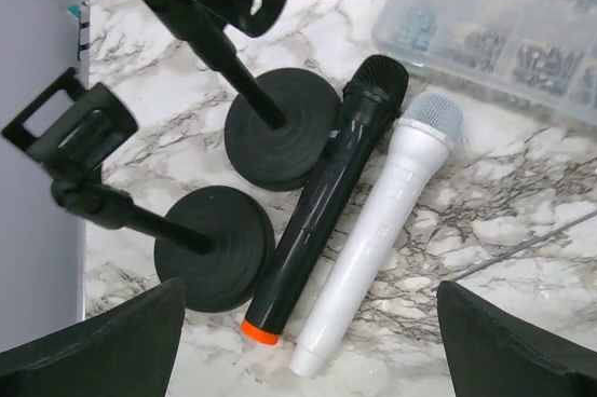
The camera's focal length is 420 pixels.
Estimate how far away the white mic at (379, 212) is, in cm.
31.0
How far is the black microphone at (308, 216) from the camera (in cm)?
32.1
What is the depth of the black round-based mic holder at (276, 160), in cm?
36.9
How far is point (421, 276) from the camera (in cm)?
32.9
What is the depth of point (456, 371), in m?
0.13
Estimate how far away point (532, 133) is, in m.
0.33
